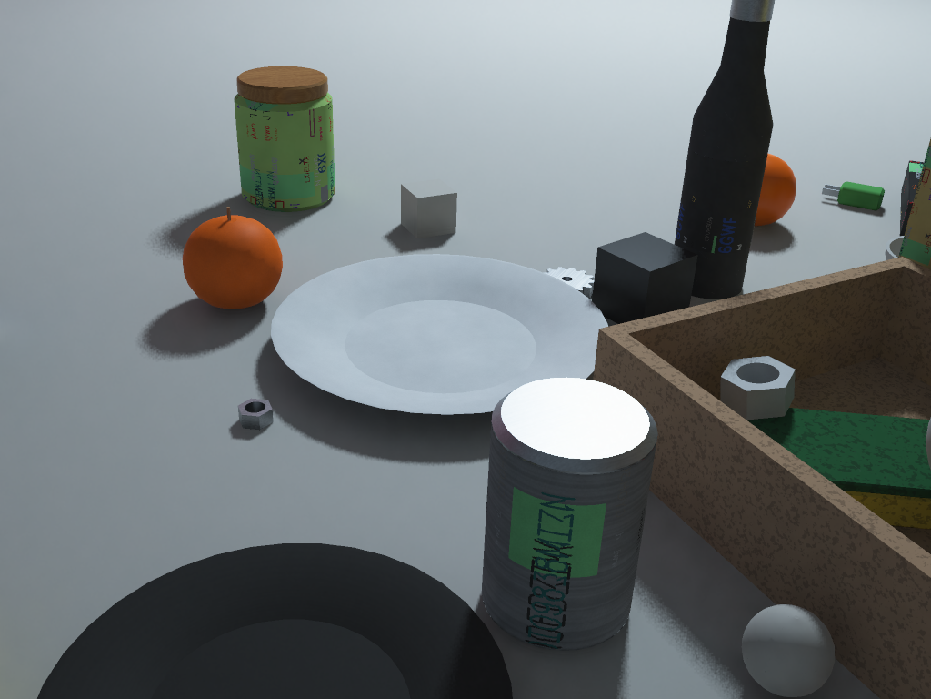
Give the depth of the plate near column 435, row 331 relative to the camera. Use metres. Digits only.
0.729
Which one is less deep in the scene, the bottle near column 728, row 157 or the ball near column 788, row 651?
ball
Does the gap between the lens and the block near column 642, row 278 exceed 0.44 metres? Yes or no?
yes
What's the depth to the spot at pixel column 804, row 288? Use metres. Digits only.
0.648
